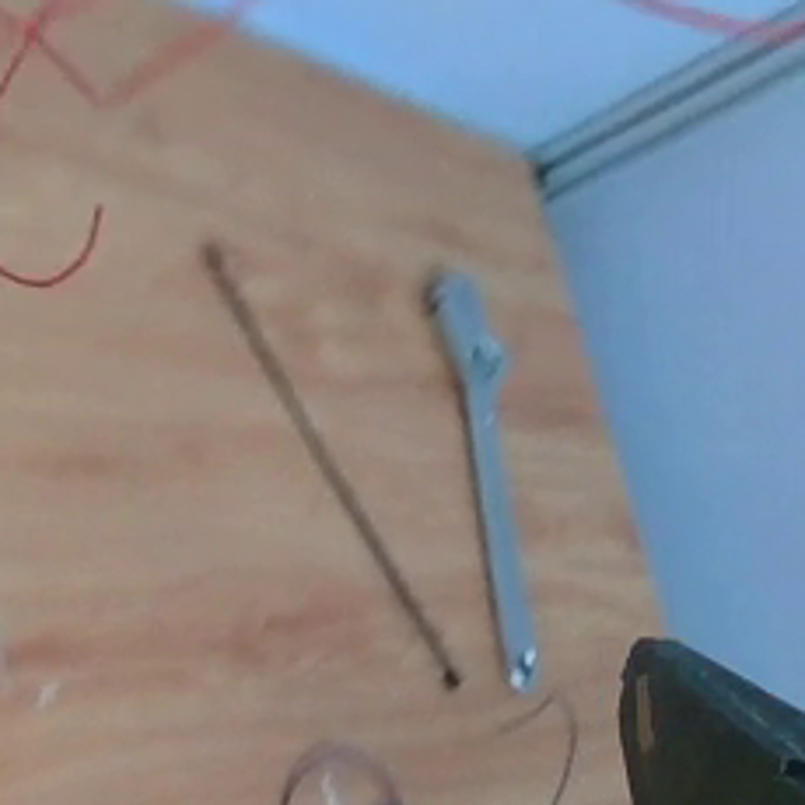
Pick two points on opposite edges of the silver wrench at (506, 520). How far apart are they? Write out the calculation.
Physical size ≈ 23.1 cm
Opposite edges: (456, 276), (538, 670)
Apparent size = √((538 − 456)² + (670 − 276)²) = 402 px
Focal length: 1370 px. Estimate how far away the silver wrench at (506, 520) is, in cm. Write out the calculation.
Distance = focal length × physical size / apparent size = 1370 × 23.1 / 402 = 78.7 cm
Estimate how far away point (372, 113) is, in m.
0.826
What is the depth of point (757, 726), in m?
0.112
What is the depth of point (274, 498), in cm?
62.7
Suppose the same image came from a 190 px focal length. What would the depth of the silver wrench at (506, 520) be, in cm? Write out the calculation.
Distance = focal length × physical size / apparent size = 190 × 23.1 / 402 = 10.9 cm
